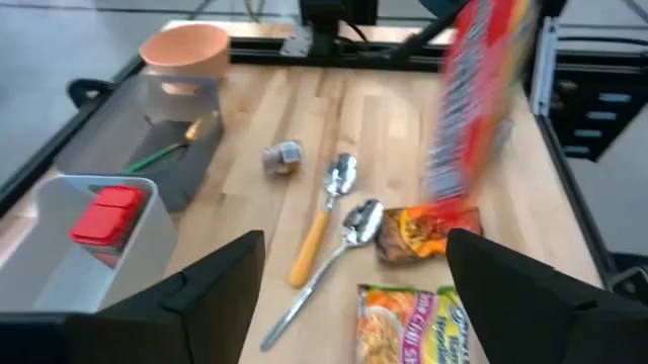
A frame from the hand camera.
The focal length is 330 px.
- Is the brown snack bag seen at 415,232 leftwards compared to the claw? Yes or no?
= no
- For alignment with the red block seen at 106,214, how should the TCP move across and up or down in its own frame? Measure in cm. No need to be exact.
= left 23 / down 8
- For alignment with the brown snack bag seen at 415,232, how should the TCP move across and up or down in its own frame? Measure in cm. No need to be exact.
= right 9 / down 13
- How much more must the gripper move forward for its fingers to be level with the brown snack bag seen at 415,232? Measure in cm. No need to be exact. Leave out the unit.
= 24
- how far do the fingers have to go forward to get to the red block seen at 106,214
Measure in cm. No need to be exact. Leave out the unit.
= 19
